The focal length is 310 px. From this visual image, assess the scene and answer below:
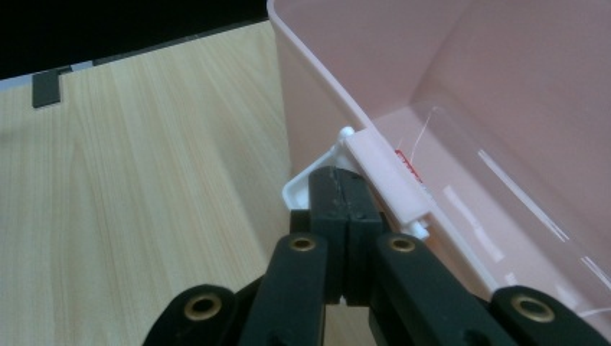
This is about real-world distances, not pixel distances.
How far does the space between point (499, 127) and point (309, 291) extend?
23.6 cm

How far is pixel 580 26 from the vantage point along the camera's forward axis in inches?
6.72

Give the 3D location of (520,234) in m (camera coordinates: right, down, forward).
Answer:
(0.151, 0.043, 0.217)

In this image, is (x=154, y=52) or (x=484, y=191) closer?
(x=484, y=191)

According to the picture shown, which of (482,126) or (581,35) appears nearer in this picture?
(581,35)

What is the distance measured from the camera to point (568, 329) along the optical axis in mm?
52

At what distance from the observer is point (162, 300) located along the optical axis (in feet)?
0.61

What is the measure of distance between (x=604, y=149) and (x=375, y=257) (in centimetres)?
19.6

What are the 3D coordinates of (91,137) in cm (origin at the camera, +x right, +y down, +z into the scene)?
(-17.0, -2.8, 24.8)

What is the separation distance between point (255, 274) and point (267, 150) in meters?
0.10

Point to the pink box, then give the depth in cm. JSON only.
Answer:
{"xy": [463, 87], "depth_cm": 24.5}

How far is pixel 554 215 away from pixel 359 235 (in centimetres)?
21.8

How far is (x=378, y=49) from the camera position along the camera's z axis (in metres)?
0.21

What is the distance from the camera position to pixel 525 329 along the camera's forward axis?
0.05 meters

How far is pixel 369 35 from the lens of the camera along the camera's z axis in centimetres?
20.0

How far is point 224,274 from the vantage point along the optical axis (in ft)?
0.65

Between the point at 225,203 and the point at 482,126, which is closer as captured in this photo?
the point at 225,203

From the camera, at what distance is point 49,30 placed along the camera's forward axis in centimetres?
30.1
